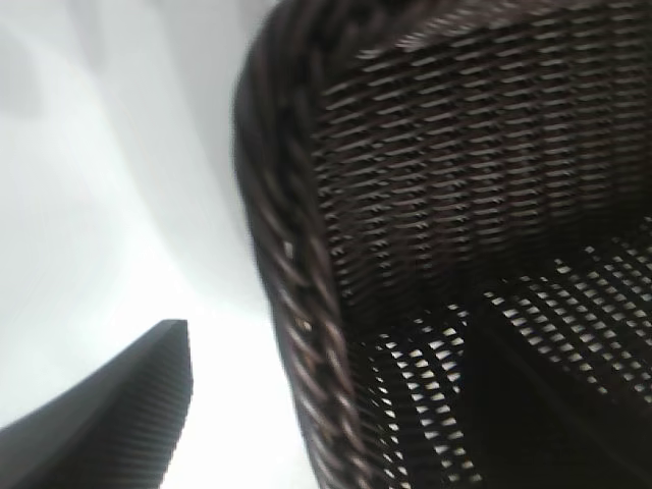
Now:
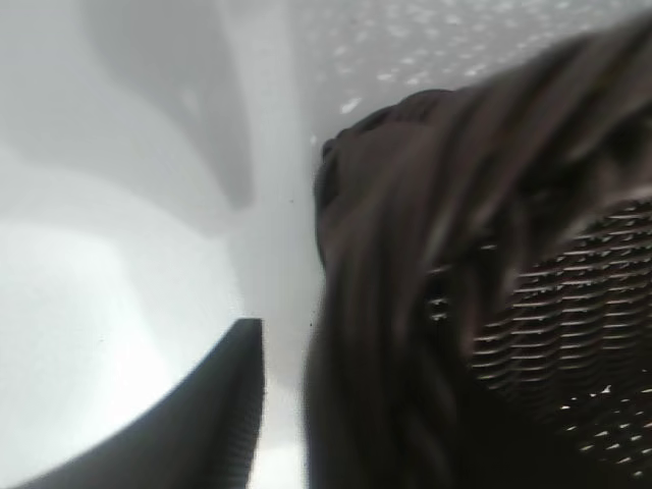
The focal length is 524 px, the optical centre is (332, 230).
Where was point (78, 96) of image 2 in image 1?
[101, 52]
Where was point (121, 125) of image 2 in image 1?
[133, 73]
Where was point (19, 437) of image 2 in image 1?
[72, 323]
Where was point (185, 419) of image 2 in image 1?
on the gripper
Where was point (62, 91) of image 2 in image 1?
[88, 48]
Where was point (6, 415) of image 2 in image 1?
[61, 305]
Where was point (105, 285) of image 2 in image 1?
[129, 200]
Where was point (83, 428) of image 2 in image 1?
[119, 315]
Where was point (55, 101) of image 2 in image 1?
[84, 56]
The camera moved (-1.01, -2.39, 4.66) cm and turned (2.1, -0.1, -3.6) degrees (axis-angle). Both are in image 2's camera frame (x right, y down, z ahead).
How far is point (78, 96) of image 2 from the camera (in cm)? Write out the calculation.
Same point in image 1: (101, 52)
Lens distortion: small
Without the rotation = (101, 52) rotated by (-2.1, 0.1, 3.6) degrees = (116, 59)
Disparity in x = 116 - 78 = 38 px
Pixels from centre = 116 - 332 = -216 px
Depth = (focal length * move right - pixels from centre * move ahead) / disparity = (524 * (-1.01) - (-216) * 4.66) / 38 = (-529.24 - (-1006.56)) / 38 = 477.32 / 38 = 12.6 cm
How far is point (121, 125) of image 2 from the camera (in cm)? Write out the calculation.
Same point in image 1: (133, 73)
Lens distortion: small
Without the rotation = (133, 73) rotated by (-2.1, 0.1, 3.6) degrees = (146, 82)
Disparity in y = 82 - 125 = -43 px
Pixels from centre = 82 - 230 = -148 px
Depth = (focal length * move down - pixels from centre * move ahead) / disparity = (524 * (-2.39) - (-148) * 4.66) / (-43) = (-1252.36 - (-689.68)) / (-43) = -562.68 / (-43) = 13.1 cm
